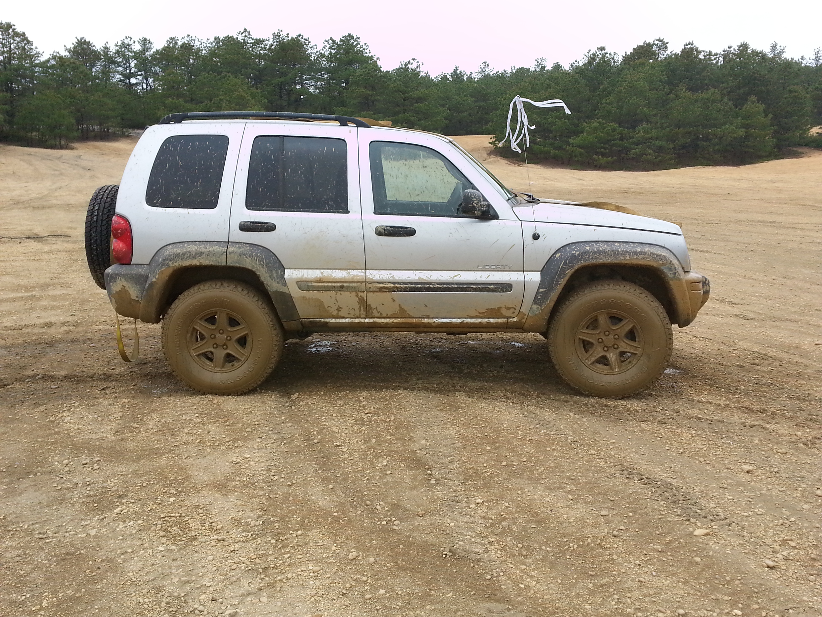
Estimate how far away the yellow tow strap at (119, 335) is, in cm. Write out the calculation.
Edges: (117, 311), (121, 358)
True size ≈ 37.1 cm
Apparent size = sqrt((121 - 117)^2 + (358 - 311)^2) = 47 px
Focal length ≈ 750 px
Depth = focal length * true size / apparent size = 750 * 37.1 / 47 = 592.0 cm
